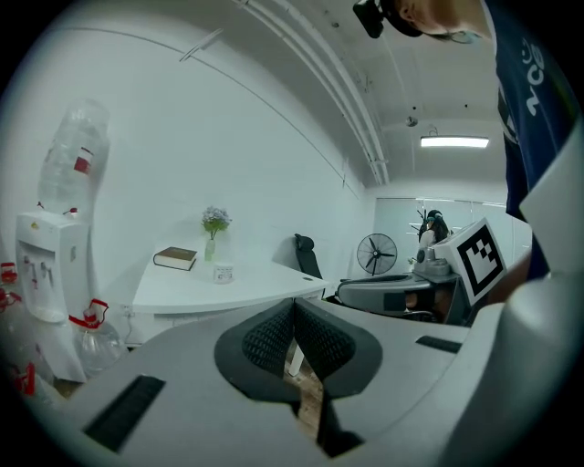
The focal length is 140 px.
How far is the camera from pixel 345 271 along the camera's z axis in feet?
8.881

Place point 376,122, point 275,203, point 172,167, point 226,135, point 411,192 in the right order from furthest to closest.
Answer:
point 411,192 → point 376,122 → point 275,203 → point 226,135 → point 172,167

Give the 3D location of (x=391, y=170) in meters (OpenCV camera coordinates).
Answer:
(2.455, -1.583, 2.895)

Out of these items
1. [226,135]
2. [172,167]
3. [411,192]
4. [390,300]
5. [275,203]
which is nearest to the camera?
[390,300]

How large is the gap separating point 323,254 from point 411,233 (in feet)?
7.346

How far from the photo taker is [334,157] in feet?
6.567

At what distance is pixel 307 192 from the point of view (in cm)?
159.0

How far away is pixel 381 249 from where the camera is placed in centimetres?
245.9

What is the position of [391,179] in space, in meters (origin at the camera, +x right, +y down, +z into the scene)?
(2.414, -1.328, 2.895)

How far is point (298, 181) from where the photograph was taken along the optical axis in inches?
57.41

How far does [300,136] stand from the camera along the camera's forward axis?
1.414 meters

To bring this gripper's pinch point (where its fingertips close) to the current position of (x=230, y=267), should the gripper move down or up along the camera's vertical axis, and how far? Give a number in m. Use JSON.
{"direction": "down", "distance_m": 0.090}

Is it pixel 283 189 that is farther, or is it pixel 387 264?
pixel 387 264

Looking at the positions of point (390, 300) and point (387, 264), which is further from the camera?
point (387, 264)

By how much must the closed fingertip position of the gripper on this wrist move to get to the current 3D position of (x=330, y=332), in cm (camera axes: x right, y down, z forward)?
(1.3, 0.4, -4.3)

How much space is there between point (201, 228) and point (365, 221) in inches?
131.35

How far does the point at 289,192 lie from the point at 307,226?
0.468 metres

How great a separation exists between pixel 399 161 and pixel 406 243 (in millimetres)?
2069

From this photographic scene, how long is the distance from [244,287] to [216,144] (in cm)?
96.9

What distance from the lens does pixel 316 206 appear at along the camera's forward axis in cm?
173.3

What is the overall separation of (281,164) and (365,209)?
8.896ft

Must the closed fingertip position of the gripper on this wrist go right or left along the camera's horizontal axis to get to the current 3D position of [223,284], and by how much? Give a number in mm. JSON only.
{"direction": "left", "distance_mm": 290}

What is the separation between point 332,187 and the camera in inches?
78.84

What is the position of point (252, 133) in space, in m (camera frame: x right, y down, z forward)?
(-0.355, -0.840, 0.994)

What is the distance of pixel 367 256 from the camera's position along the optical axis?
2.624 metres

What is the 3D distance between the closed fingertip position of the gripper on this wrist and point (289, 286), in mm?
582
